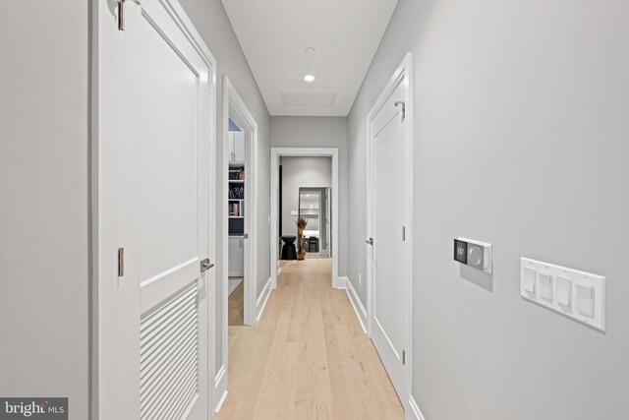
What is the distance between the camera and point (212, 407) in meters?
1.76

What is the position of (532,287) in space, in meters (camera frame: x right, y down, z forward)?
(0.57, 0.20, 0.81)

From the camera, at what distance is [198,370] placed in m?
1.57

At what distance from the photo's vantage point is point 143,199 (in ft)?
3.56

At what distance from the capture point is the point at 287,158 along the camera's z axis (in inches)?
288

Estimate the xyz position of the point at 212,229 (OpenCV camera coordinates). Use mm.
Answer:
(-581, 112, 1787)

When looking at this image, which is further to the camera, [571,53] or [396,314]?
[396,314]

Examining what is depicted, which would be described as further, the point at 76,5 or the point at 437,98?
the point at 437,98

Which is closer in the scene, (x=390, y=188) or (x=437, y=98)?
(x=437, y=98)

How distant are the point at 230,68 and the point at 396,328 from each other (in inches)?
85.4

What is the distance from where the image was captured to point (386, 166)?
7.75 feet

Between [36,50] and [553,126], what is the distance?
1.17 metres

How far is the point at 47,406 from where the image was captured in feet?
2.32

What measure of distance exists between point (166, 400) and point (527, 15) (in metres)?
1.78

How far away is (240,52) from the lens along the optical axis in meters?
2.63

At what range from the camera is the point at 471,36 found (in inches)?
44.4

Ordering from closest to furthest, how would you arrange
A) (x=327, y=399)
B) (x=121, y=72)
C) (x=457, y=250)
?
1. (x=121, y=72)
2. (x=457, y=250)
3. (x=327, y=399)

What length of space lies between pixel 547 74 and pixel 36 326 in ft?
4.26

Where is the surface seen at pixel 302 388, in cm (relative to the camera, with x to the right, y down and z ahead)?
(-8, 118, 208)

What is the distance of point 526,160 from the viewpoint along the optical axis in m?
0.83

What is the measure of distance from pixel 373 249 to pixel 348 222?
67.6 inches

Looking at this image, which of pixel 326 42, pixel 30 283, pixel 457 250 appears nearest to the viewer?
pixel 30 283

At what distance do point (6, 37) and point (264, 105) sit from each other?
359 cm
